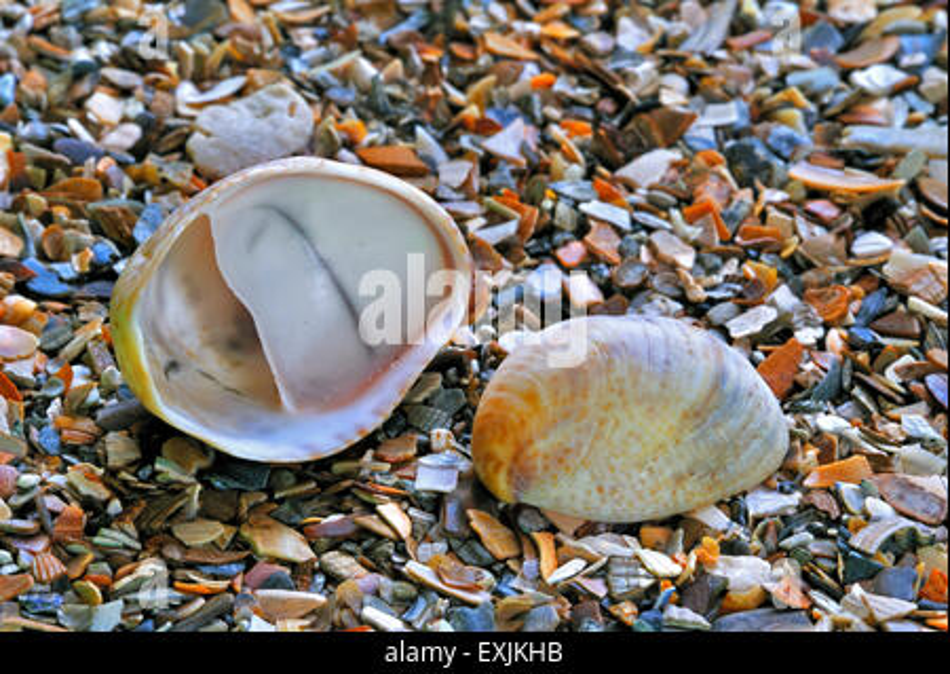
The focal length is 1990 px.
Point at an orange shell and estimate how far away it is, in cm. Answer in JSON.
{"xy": [628, 423], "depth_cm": 19.9}
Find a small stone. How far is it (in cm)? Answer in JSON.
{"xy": [250, 132], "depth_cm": 24.6}
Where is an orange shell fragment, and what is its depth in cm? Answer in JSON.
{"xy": [841, 180], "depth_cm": 24.9}
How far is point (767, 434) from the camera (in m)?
0.20
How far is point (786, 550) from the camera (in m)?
0.20
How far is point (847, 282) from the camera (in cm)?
23.7
